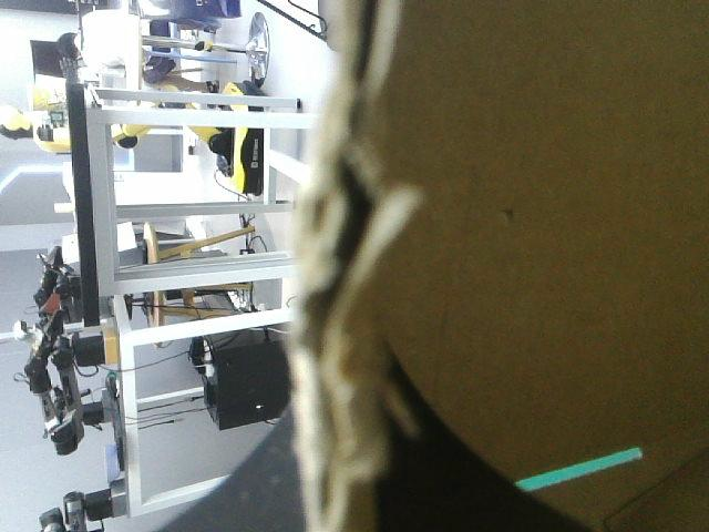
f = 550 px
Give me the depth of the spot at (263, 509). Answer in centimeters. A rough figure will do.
6 cm
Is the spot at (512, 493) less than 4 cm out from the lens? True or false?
false
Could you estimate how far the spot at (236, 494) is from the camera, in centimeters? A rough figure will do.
7 cm
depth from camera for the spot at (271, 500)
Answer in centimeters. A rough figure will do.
6 cm
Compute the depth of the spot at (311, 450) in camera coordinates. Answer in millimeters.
77 mm
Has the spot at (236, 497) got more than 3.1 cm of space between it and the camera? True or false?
true
